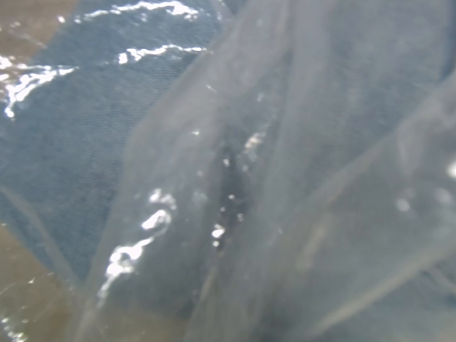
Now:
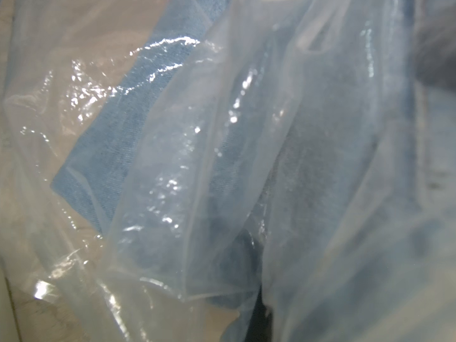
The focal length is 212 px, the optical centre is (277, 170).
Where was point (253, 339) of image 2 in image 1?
moved
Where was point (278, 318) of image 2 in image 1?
moved
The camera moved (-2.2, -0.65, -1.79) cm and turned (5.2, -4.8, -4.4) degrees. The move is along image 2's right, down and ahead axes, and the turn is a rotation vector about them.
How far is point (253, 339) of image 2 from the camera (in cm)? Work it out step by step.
Match in image 1: it moved, so can't triangulate
Estimated depth ≈ 6.7 cm
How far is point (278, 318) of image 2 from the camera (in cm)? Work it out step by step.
Match in image 1: it moved, so can't triangulate
Estimated depth ≈ 7.8 cm
